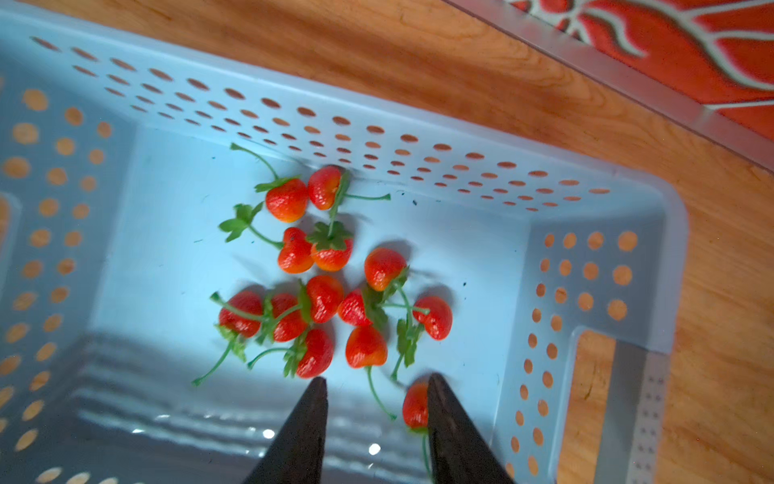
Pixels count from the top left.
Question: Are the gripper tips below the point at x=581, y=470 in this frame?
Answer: No.

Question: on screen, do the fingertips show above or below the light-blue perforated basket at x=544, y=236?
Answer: Below.

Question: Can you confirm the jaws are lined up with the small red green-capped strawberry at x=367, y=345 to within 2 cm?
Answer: No.

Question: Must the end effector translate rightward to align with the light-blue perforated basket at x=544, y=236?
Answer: Yes.

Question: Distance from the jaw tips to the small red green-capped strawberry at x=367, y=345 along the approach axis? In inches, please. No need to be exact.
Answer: Roughly 2 in.

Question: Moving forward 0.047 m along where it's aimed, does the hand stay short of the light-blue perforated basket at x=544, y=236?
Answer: Yes.

